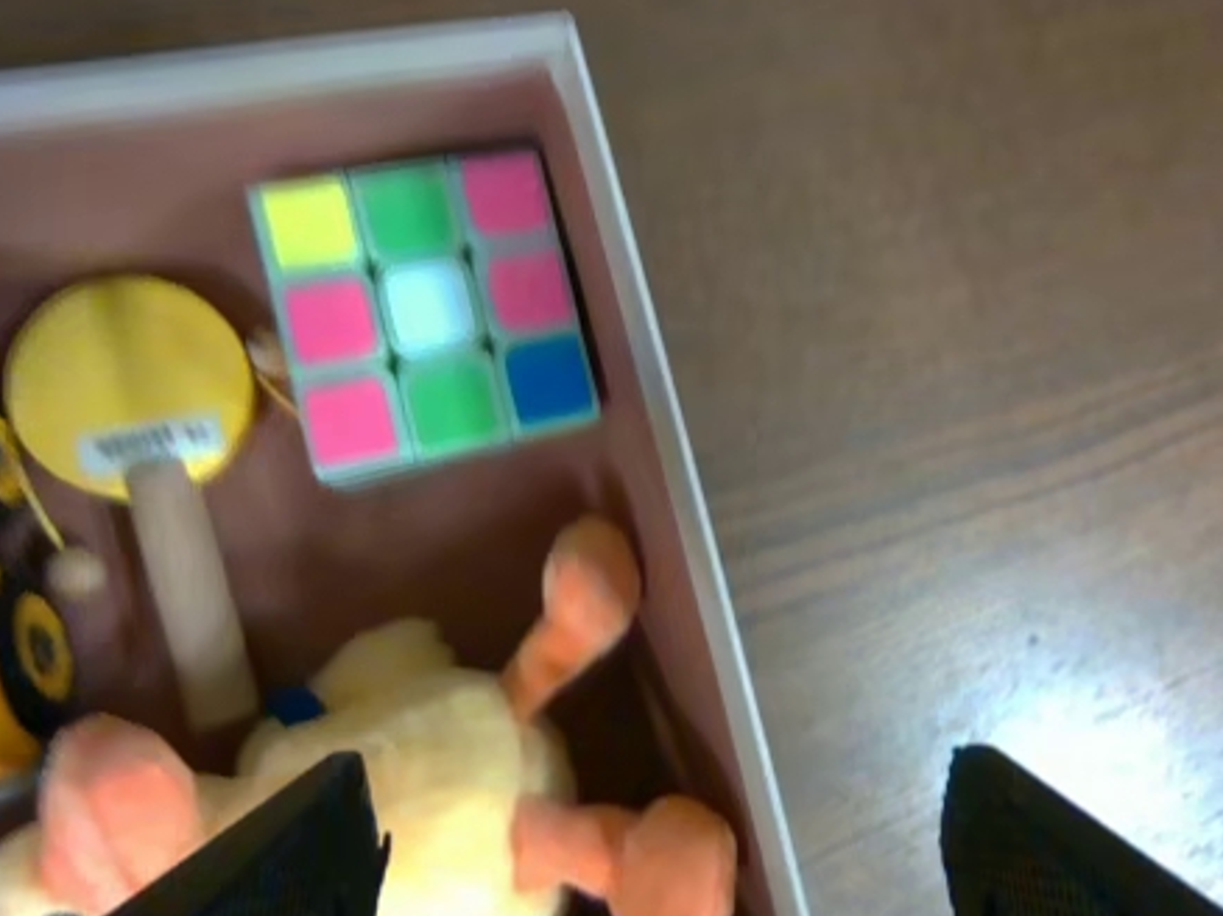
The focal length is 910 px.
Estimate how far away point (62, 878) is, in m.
0.157
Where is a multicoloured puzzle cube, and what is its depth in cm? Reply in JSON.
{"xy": [417, 263], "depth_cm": 17.5}
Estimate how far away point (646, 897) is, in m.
0.168
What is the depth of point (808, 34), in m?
0.266
